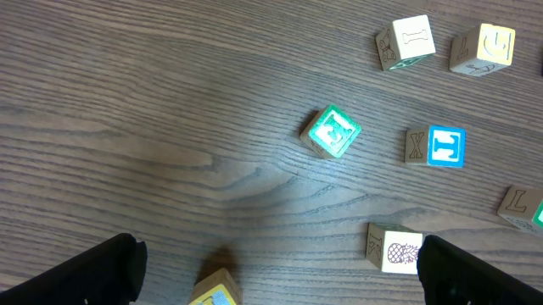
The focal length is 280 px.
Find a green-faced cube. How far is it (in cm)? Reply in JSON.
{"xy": [331, 132], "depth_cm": 20.2}
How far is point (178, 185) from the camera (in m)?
0.219
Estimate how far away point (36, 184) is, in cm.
20.8
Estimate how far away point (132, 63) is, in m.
0.220
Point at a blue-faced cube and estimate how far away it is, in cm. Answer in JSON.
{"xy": [434, 142], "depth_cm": 20.9}
